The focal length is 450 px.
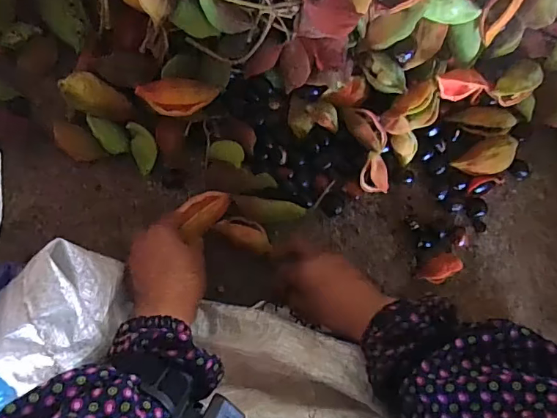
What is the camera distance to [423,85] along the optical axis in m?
0.483

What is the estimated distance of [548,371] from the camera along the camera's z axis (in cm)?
32.9

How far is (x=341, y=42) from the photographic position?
0.435 m

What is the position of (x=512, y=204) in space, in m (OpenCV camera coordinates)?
(0.279, -0.005, 0.546)

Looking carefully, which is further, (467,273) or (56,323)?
(467,273)

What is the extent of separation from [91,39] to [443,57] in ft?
1.255

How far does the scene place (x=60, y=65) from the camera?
499 millimetres

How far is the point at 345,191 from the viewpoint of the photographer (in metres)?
0.512

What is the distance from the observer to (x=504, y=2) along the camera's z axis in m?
0.443

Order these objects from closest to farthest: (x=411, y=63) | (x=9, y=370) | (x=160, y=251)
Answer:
(x=9, y=370) < (x=160, y=251) < (x=411, y=63)

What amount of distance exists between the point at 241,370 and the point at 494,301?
1.051 feet

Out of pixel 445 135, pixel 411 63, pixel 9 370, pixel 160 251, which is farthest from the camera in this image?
pixel 445 135

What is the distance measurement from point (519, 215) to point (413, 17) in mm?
278

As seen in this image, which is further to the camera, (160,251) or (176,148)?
(176,148)

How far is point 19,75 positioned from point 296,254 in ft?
1.173

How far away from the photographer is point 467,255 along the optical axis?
539 millimetres

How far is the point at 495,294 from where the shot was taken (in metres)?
0.540

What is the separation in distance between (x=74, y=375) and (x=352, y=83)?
14.70 inches

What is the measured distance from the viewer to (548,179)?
1.794 feet

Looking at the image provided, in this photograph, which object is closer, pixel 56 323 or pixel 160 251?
pixel 56 323

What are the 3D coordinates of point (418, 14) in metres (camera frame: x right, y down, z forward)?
(0.130, -0.181, 0.423)

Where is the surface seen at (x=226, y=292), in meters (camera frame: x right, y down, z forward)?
(-0.058, 0.093, 0.501)
